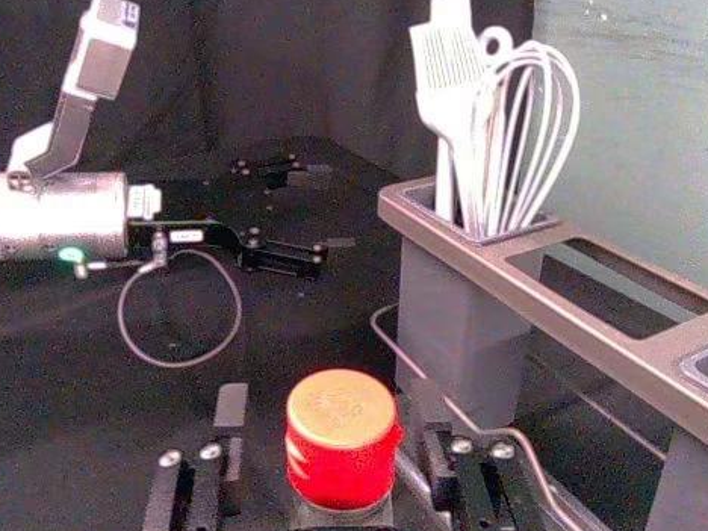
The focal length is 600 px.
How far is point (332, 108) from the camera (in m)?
0.91
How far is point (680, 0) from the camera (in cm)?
69.0
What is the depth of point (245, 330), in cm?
46.8
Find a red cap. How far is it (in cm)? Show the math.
Position in the image: (342, 440)
Edge pixels: (286, 439), (400, 439)
Apparent size = 400 - 286 = 114 px
Physical size ≈ 2.9 cm
Distance from the camera = focal length * physical size / apparent size = 600 * 2.9 / 114 = 15.3 cm
